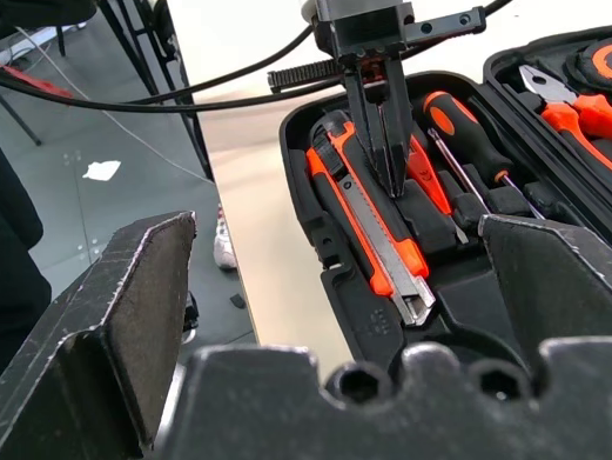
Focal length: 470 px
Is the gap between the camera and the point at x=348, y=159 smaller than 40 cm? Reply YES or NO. YES
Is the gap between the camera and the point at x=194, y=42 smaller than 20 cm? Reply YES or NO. NO
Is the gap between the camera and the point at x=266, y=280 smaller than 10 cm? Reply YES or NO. NO
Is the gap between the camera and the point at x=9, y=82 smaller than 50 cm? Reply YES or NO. YES
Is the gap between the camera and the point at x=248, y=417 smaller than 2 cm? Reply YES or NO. NO
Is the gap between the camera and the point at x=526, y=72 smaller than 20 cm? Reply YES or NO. NO
